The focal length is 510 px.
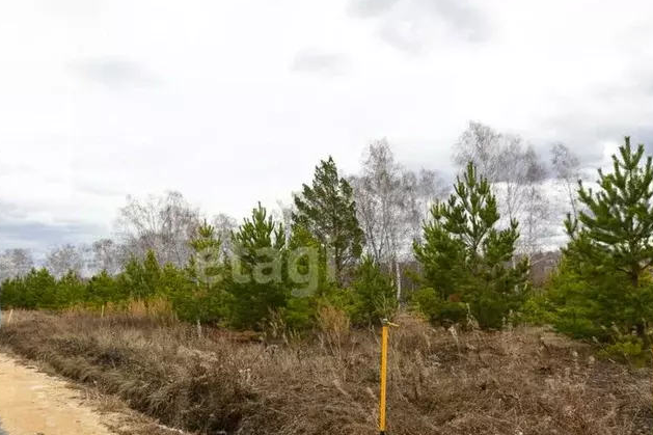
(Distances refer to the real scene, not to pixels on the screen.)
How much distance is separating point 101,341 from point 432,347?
7378 millimetres

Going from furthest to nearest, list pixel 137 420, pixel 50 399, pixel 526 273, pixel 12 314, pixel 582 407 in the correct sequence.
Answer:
1. pixel 12 314
2. pixel 526 273
3. pixel 50 399
4. pixel 137 420
5. pixel 582 407

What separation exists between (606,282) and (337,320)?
5747 mm

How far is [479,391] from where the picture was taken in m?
6.08

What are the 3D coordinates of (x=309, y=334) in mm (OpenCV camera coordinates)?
(-463, 3130, 13316)

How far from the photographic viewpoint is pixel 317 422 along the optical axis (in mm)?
5208

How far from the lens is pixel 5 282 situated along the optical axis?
47.5 metres

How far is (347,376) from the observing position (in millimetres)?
7060

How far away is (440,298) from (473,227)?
2245mm

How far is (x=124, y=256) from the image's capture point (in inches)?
2169

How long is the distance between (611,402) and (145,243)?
4388 cm

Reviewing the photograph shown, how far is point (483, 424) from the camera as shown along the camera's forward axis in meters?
4.84

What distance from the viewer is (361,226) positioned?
32.6 metres

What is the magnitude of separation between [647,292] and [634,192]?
193 centimetres

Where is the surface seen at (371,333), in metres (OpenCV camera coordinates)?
(1.20, 3.27, 14.20)

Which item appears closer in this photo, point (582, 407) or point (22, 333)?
point (582, 407)

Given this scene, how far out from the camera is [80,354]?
10518 mm

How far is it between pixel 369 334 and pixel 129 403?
791 cm

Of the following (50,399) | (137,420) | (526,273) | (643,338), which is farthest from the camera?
(526,273)

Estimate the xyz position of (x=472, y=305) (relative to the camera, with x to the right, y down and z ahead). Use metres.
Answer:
(3.95, 2.49, 14.45)

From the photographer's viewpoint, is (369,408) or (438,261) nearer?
(369,408)

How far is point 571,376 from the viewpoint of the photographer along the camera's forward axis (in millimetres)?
7943

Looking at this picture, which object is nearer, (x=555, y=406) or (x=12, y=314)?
(x=555, y=406)
